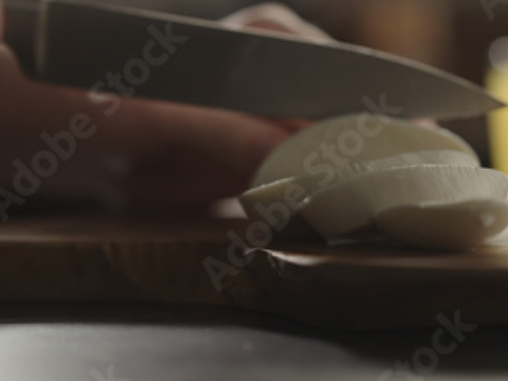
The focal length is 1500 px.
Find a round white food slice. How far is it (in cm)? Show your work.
Position in the image: (335, 176)
Opposite edges: (240, 203), (473, 155)
Size in pixels = √((473 − 240)² + (203 − 155)²) = 238 px
Actual size ≈ 7.2 cm
Distance = focal length × actual size / size in pixels = 1500 × 7.2 / 238 = 45.4 cm
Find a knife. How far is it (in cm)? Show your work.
Position in the image: (225, 63)
Opposite edges: (5, 32), (502, 103)
Size in pixels = √((502 − 5)² + (103 − 32)²) = 502 px
Actual size ≈ 17.8 cm
Distance = focal length × actual size / size in pixels = 1500 × 17.8 / 502 = 53.2 cm
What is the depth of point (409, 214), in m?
0.434
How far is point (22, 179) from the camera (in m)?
0.664
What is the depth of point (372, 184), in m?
0.441
